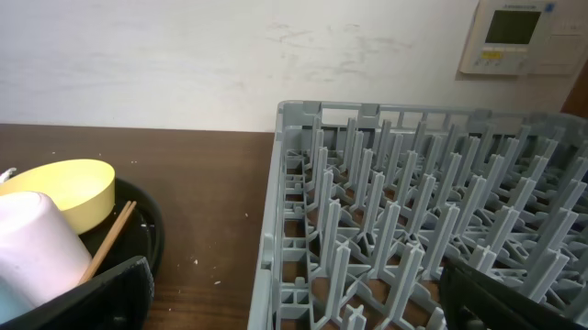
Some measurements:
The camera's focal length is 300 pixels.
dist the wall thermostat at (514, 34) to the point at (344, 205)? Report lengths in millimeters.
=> approximately 442 mm
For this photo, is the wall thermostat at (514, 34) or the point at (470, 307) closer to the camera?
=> the point at (470, 307)
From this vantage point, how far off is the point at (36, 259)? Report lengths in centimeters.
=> approximately 24.2 cm
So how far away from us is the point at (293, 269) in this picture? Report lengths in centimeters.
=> approximately 30.1 cm
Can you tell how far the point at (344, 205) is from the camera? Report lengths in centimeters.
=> approximately 39.7 cm
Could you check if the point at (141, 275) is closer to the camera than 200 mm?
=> yes
